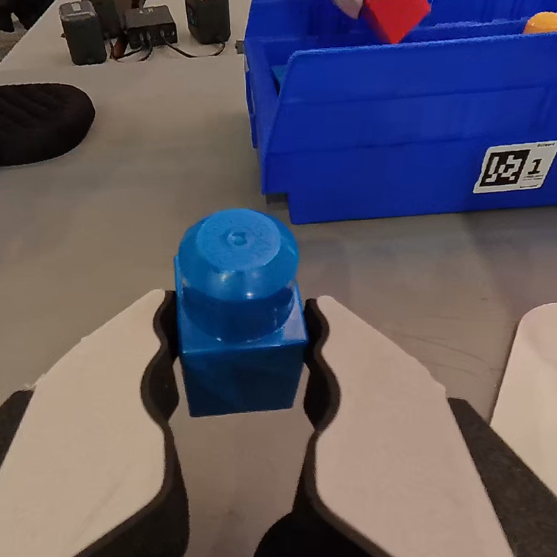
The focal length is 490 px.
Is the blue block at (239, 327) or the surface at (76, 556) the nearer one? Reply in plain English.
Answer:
Between the blue block at (239, 327) and the surface at (76, 556), the lens is nearest to the surface at (76, 556).
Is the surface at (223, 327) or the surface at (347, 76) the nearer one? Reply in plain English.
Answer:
Between the surface at (223, 327) and the surface at (347, 76), the lens is nearest to the surface at (223, 327).
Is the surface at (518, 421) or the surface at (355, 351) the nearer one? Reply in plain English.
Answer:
Between the surface at (518, 421) and the surface at (355, 351), the lens is nearest to the surface at (355, 351).
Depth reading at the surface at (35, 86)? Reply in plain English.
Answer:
Relative to the camera, the surface at (35, 86) sits at a depth of 46.4 centimetres.
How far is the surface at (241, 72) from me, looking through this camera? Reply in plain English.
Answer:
The estimated depth of the surface at (241, 72) from the camera is 53.2 centimetres.
